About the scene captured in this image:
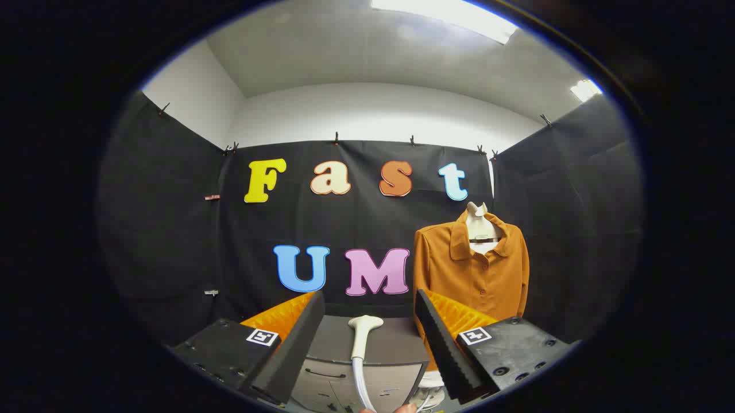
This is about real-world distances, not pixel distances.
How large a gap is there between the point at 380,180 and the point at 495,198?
2.996 ft

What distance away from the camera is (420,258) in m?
0.510

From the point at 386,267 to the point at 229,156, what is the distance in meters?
1.348

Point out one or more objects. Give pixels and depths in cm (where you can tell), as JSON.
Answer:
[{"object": "orange-brown shirt", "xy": [468, 269], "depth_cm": 47.7}, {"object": "pale mannequin bust", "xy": [478, 221], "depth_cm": 53.6}, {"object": "garment steamer", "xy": [363, 332], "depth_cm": 45.2}, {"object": "grey cabinet", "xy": [349, 373]}]

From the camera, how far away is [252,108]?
4.253 feet

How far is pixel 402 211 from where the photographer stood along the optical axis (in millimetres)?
1078

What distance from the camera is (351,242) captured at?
1.019 metres

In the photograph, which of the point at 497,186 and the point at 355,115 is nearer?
the point at 497,186

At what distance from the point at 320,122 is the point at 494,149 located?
1.486 meters

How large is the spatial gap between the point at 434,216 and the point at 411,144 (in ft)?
1.942

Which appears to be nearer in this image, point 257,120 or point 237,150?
point 237,150

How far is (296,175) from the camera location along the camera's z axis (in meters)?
1.054

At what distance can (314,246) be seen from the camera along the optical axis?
98.3 centimetres

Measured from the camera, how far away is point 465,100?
5.083 ft

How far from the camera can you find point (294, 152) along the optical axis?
1.087m

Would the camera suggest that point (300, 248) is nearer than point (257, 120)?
Yes

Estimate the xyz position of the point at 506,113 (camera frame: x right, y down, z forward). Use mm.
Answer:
(1784, -1528, 1622)

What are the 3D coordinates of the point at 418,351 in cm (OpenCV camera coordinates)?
(12.9, 43.4, 37.0)
